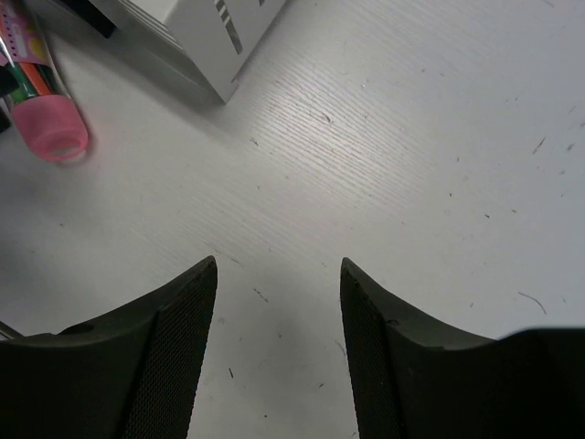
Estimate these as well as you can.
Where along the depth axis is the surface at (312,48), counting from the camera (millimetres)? 286 millimetres
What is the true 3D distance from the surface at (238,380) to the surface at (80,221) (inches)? 7.4 inches
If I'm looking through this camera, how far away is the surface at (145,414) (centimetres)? 7.7 centimetres
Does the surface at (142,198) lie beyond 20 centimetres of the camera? yes
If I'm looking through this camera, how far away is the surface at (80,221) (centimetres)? 29.9 centimetres
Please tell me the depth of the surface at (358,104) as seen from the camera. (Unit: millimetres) 287 millimetres
